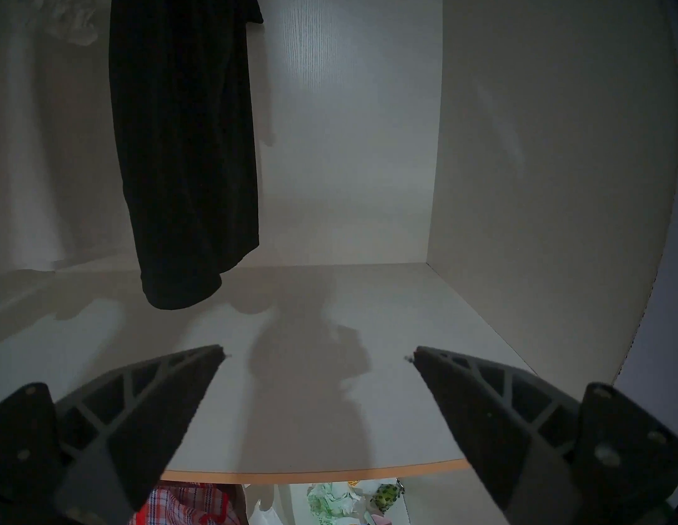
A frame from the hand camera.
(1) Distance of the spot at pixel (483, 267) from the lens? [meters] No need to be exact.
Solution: about 0.53 m
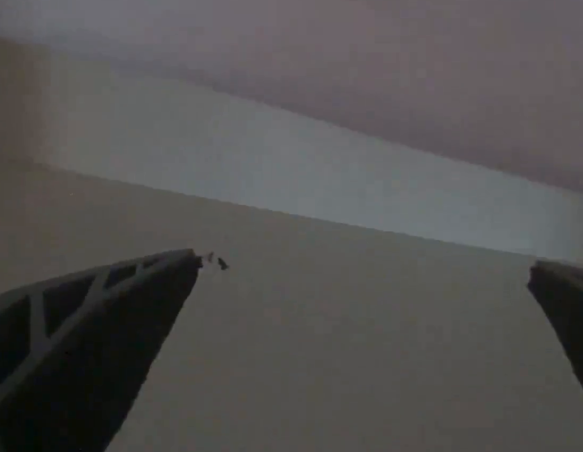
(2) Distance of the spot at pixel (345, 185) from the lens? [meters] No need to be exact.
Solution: about 0.61 m
